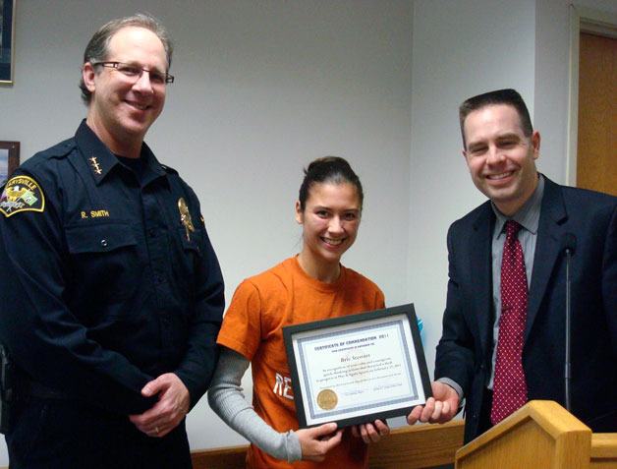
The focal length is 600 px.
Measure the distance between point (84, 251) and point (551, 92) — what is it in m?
2.04

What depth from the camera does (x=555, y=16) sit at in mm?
2574

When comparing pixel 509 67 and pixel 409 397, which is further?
pixel 509 67

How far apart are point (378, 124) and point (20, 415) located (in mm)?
2369

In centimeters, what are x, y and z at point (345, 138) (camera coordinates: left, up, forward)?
(-19, 51, 319)

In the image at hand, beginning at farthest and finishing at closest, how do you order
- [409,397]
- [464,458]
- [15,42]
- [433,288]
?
[433,288], [15,42], [409,397], [464,458]

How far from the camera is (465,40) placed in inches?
116

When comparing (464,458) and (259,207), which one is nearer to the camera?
(464,458)

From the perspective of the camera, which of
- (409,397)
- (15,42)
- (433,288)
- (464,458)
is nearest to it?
(464,458)

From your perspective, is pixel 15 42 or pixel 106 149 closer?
pixel 106 149

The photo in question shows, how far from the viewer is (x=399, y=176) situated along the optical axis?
10.9 feet

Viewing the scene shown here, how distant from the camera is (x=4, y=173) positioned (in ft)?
8.37

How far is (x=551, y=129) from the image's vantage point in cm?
255

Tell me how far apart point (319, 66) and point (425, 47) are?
0.60 meters

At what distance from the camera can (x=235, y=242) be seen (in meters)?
2.99

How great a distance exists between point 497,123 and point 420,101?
1.74 meters

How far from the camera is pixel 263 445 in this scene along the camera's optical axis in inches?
58.2

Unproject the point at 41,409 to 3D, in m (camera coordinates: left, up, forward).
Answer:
(0.60, -0.39, 1.36)

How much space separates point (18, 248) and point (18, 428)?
1.41ft

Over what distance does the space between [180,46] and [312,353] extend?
1.87 metres

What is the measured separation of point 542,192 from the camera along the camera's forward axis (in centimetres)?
164

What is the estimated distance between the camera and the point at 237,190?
2.99 meters

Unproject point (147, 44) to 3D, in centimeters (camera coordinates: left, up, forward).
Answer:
(39, 46, 146)
